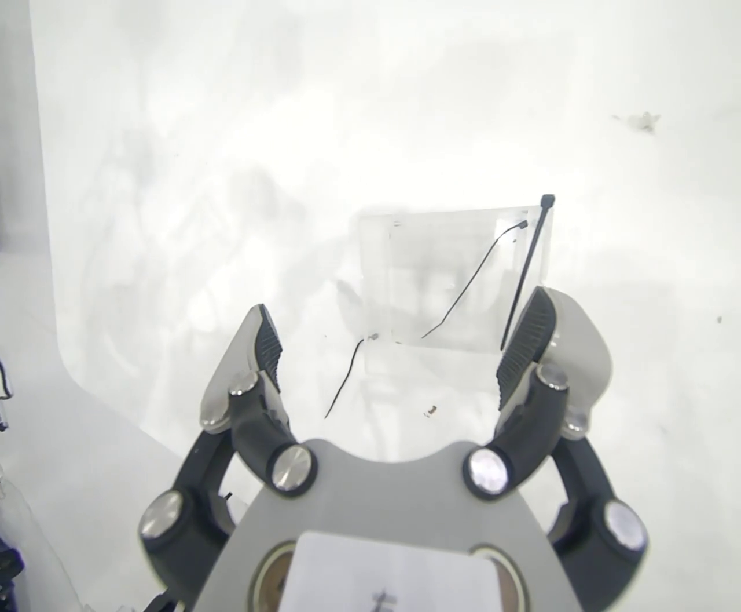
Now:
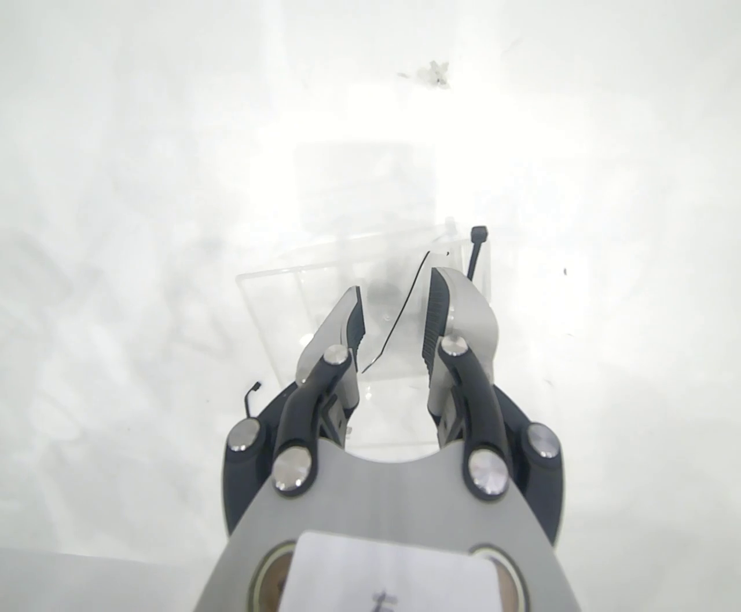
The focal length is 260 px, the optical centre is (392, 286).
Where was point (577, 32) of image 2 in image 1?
out of view
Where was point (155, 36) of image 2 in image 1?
[429, 58]
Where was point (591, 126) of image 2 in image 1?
out of view
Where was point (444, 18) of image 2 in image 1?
[666, 84]
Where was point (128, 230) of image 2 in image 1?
[339, 184]
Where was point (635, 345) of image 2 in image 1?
out of view
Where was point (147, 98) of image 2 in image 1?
[402, 98]
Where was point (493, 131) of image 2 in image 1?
[683, 176]
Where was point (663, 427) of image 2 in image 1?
out of view
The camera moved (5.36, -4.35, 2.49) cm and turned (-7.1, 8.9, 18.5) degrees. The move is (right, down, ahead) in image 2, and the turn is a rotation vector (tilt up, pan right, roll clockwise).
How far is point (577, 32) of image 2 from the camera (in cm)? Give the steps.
In image 1: out of view, so can't triangulate
Estimated depth ≈ 10.0 cm
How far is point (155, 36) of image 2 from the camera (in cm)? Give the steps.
In image 1: (429, 58)
Lens distortion: small
With the camera's turn undone = (429, 58) rotated by (7.1, -8.9, -18.5) degrees = (301, -3)
Disparity in x = 301 - 155 = 146 px
Pixels from centre = 301 - 392 = -91 px
Depth = (focal length · move right - pixels from centre · move ahead) / disparity = (260 · 5.36 - (-91) · 2.49) / 146 = (1393.6 - (-226.59)) / 146 = 1620.19 / 146 = 11.1 cm
